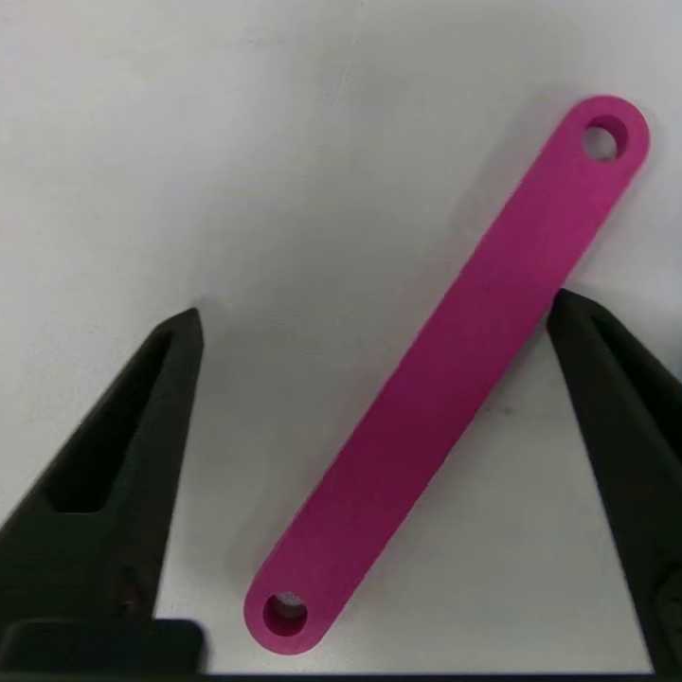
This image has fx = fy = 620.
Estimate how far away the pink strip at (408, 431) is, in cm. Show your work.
Real size ≈ 12.6 cm
Edges: (265, 646), (629, 104)
Apparent size = √((629 - 265)² + (646 - 104)²) = 653 px
Depth = focal length × real size / apparent size = 620 × 12.6 / 653 = 12.0 cm
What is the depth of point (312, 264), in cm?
12.7
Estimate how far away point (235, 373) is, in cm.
12.9
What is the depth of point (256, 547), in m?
0.129
